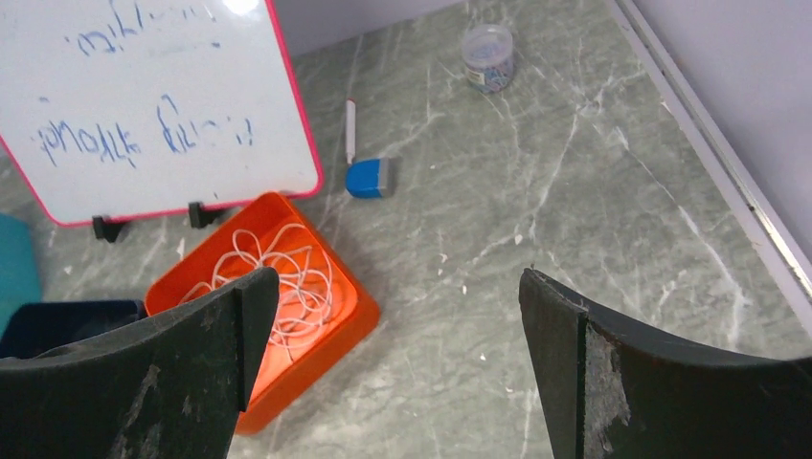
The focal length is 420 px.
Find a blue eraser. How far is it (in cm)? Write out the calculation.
Position in the image: (371, 184)
Edges: (346, 180), (392, 177)
Apparent span = √((392 - 346)² + (180 - 177)²) = 46 px
True span ≈ 5.4 cm
Depth = focal length × true span / apparent span = 420 × 5.4 / 46 = 49.3 cm
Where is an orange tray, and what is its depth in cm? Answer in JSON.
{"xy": [285, 378], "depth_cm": 36.7}
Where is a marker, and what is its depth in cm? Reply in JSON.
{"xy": [350, 102], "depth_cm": 54.8}
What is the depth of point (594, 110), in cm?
46.7
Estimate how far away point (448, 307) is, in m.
0.41
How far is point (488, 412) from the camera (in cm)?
36.0
